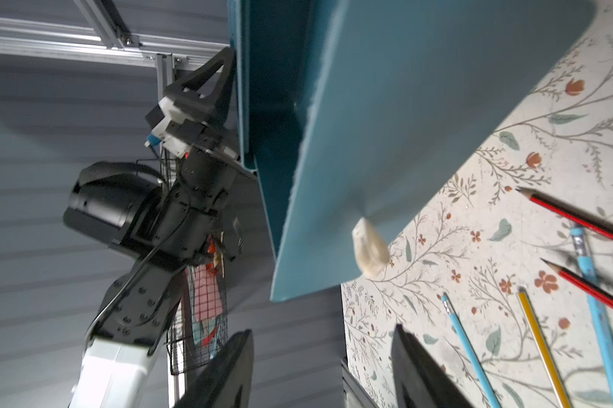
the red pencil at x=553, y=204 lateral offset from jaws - Right: 176 mm.
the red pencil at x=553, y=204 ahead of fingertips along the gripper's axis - 114 mm.
